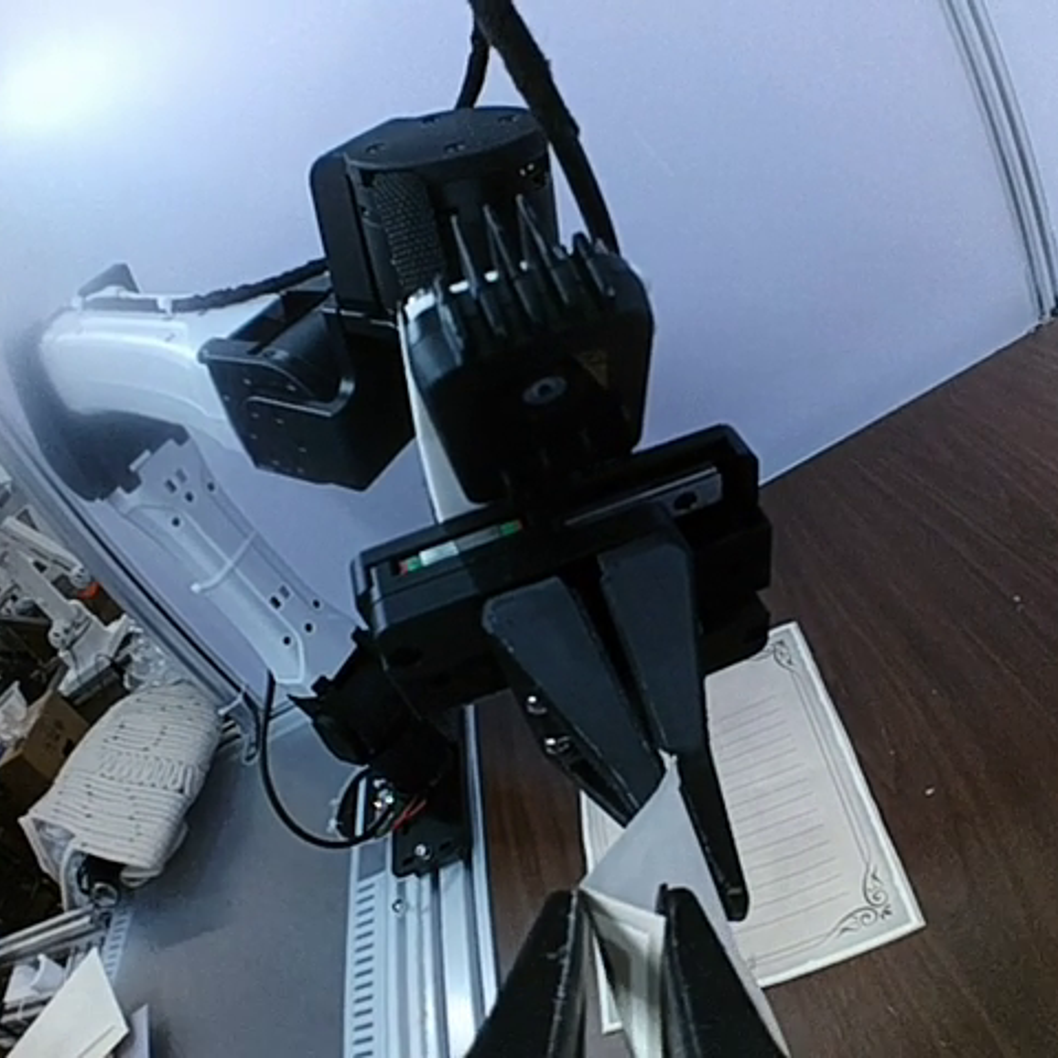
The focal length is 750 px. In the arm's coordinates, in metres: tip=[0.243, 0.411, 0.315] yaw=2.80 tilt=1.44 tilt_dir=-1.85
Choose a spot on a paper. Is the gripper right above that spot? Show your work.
Paper: pixel (653, 882)
Where the gripper would land: (619, 924)
Error right in the image ≈ 0.007 m
Error up in the image ≈ 0.001 m
Image right, in the arm's axes = (cos(yaw), sin(yaw)) = (cos(2.80), sin(2.80)) = (-0.942, 0.335)
Image up, in the arm's axes = (-sin(yaw), cos(yaw)) = (-0.335, -0.942)
Move = error right * image right + error up * image up = 0.007 * (-0.942, 0.335) + 0.001 * (-0.335, -0.942) = (-0.007, 0.001) m
New position = tip + move = (0.243, 0.411) + (-0.007, 0.001) = (0.236, 0.412) m
Length of the move = sqrt((-0.007)^2 + 0.001^2) = 0.007 m
Lined up (within 0.02 m)? 0.007 < 0.02, so yes
